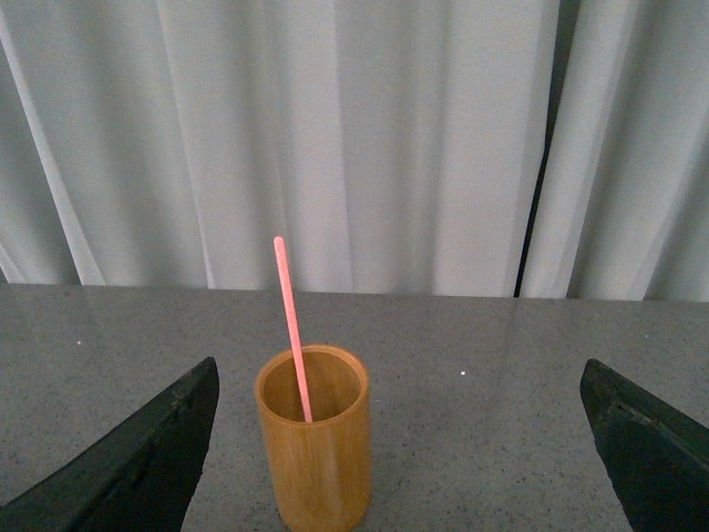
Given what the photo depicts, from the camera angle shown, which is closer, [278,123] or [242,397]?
[242,397]

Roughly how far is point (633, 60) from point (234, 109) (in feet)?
1.535

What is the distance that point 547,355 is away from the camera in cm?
52.8

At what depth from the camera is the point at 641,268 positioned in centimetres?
60.3

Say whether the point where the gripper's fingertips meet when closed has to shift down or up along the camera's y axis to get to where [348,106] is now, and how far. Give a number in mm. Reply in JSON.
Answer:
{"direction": "up", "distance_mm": 215}

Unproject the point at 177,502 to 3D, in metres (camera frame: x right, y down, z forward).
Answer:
(-0.033, 0.043, 0.082)

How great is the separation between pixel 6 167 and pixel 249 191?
349mm

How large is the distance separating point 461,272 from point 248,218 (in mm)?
307

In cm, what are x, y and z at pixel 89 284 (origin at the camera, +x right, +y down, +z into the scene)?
(-41.6, 2.0, 68.5)

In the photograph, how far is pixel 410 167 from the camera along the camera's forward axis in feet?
1.885

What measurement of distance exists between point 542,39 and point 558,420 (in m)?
0.399

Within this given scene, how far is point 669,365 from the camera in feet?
1.668

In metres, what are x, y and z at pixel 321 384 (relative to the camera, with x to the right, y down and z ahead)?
(-0.027, 0.091, 0.356)

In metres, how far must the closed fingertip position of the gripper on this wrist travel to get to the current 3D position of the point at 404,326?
0.488

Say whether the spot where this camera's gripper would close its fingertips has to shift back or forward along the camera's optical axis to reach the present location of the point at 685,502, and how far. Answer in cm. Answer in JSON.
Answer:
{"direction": "back", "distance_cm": 2.8}

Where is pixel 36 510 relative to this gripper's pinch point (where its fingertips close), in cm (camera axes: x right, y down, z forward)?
(-5.0, 0.9, -4.2)

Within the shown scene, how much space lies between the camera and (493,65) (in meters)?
0.485

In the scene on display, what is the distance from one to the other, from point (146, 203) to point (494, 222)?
490mm

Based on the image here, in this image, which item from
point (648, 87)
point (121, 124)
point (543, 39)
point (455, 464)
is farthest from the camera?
point (121, 124)

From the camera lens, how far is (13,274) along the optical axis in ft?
2.277

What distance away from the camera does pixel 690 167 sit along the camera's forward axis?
1.734 feet

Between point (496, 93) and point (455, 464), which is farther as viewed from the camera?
point (496, 93)

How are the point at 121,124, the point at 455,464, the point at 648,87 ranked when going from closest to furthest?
the point at 455,464 → the point at 648,87 → the point at 121,124

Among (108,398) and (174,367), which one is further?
(174,367)

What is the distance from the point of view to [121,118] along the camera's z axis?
1.864 feet

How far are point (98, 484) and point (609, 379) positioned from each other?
94 mm

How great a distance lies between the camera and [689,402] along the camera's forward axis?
46.0cm
